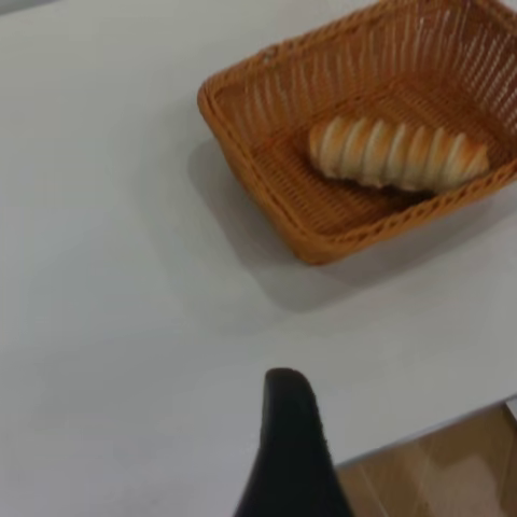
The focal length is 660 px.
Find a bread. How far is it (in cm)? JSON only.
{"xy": [377, 153], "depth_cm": 54.7}
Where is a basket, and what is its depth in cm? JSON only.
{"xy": [432, 64], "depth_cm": 65.5}
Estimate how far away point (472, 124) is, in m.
0.626
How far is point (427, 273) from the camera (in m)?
0.559
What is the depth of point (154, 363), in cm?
51.9
